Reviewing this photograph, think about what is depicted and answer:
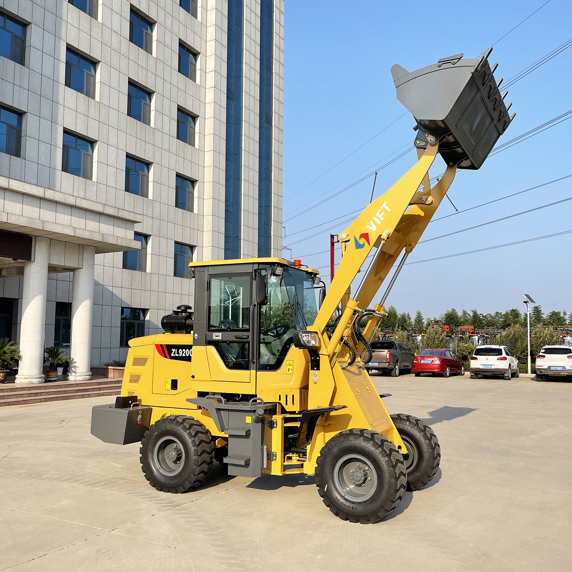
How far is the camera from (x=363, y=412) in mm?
5969

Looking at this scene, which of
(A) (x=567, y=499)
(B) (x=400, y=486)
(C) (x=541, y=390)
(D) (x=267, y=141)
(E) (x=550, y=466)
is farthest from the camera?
(D) (x=267, y=141)

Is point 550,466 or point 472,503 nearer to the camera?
point 472,503

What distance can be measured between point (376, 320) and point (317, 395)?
1.43 m

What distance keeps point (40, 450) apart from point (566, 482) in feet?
26.1

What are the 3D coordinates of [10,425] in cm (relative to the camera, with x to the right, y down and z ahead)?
(-584, 296, 1113)

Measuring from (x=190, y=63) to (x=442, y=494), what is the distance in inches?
1170

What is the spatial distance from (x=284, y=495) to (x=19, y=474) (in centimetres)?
368

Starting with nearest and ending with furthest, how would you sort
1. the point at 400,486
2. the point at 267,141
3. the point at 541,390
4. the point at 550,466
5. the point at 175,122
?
1. the point at 400,486
2. the point at 550,466
3. the point at 541,390
4. the point at 175,122
5. the point at 267,141

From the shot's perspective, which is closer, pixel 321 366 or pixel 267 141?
pixel 321 366

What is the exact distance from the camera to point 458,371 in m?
29.1

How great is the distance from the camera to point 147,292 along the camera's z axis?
26.2 meters

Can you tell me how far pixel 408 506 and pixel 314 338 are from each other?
2.19 meters

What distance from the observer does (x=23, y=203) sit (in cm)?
1594

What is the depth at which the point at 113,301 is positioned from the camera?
79.8 feet

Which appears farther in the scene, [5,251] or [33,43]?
[33,43]

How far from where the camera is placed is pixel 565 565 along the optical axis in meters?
4.42

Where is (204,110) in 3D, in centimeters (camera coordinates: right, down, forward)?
(-480, -1040, 3116)

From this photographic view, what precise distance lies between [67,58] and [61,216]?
31.4 ft

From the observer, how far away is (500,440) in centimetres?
995

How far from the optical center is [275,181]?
123 feet

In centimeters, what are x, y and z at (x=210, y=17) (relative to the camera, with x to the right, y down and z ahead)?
(-455, -1624, 3181)

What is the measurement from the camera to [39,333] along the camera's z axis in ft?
55.3
